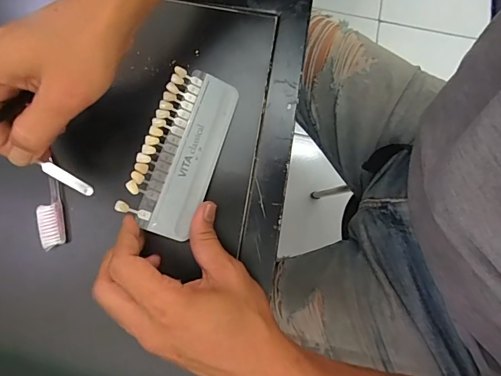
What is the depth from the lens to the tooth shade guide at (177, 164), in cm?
33.8
